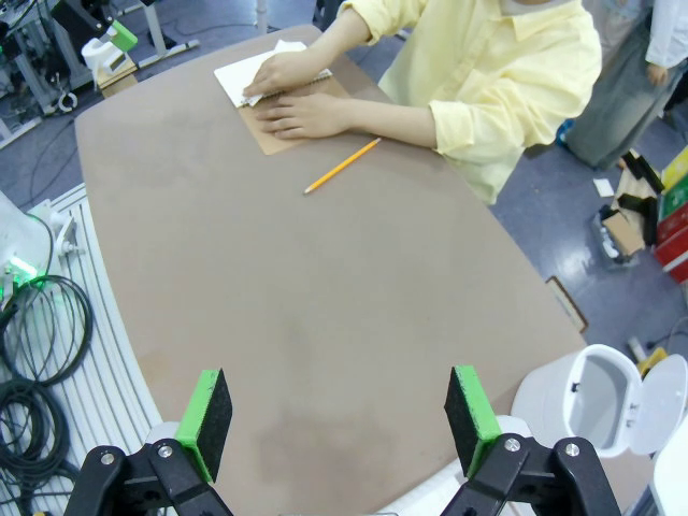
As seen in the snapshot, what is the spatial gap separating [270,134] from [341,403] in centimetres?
46.3

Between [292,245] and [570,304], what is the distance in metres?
1.26

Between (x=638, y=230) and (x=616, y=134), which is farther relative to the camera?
(x=638, y=230)

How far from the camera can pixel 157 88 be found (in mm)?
700

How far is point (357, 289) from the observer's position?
55.2 centimetres

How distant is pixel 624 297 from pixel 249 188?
1.90m

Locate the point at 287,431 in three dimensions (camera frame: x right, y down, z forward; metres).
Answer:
(-0.072, 0.209, 0.464)

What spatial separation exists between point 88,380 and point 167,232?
0.33 metres

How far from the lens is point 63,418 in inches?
21.48

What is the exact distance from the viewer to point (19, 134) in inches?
65.47

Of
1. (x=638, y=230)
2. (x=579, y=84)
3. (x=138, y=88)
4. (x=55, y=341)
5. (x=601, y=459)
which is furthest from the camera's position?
(x=638, y=230)

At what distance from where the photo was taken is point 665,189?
1937 millimetres

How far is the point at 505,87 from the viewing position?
567mm

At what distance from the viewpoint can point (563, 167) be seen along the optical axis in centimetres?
193.5

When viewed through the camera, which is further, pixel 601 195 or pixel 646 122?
pixel 601 195

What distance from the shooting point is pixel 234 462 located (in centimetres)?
44.1

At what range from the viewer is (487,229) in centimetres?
61.2

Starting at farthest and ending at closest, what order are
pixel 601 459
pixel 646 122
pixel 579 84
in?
1. pixel 646 122
2. pixel 579 84
3. pixel 601 459

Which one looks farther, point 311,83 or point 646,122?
point 646,122

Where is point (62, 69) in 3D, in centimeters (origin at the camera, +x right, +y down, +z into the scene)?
(-162.0, -113.8, 162.5)

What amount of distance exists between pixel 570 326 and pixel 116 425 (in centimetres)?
78.0

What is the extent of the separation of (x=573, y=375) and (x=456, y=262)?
0.834 ft

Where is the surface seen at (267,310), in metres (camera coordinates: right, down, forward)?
(-0.105, 0.060, 0.529)
